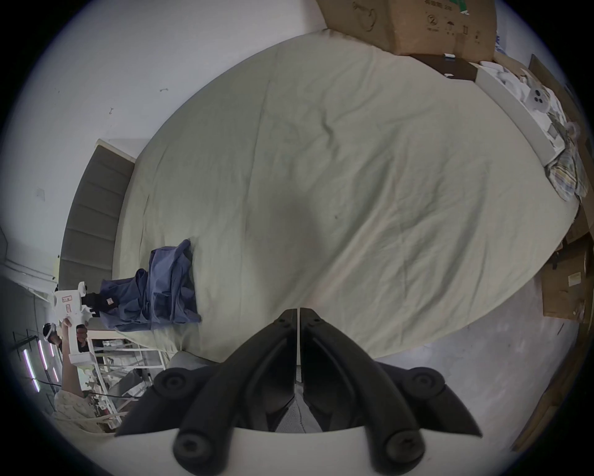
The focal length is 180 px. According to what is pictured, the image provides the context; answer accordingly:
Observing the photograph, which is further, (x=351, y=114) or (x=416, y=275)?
(x=351, y=114)

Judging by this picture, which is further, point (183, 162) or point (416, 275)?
point (183, 162)

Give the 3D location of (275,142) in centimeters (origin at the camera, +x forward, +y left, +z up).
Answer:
(28.8, 3.9, 17.3)

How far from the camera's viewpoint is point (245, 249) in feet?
0.84

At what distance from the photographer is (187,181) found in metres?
0.37

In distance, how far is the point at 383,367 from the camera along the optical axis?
2.16 inches

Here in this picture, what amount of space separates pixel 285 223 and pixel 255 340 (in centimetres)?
18.3

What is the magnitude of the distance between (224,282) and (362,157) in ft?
0.92

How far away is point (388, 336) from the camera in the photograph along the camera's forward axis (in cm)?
16.5

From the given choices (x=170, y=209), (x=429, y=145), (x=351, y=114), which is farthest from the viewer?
(x=170, y=209)

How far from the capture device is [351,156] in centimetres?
23.0

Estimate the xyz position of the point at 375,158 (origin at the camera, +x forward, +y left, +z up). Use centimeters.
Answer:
(21.6, -11.1, 11.3)

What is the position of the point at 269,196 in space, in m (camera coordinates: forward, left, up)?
(0.262, 0.041, 0.064)

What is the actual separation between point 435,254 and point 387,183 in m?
0.11

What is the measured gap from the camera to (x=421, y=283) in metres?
0.17

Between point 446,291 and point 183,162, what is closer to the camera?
point 446,291

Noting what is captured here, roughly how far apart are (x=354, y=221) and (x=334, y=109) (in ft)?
0.73

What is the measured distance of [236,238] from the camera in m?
0.27

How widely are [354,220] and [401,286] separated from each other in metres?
0.10

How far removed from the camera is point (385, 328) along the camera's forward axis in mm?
169

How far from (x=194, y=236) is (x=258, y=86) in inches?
18.03

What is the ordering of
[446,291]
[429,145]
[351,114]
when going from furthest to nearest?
[351,114], [429,145], [446,291]

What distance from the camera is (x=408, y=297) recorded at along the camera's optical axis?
0.17 metres
